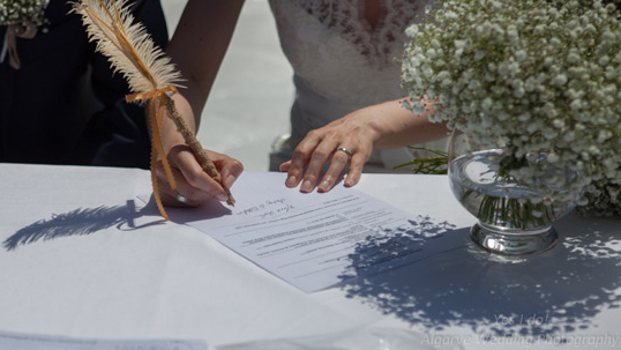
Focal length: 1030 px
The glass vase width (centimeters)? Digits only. 13.5
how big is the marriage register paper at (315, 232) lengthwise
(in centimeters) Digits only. 32.8
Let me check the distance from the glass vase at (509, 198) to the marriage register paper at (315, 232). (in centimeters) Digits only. 22.0
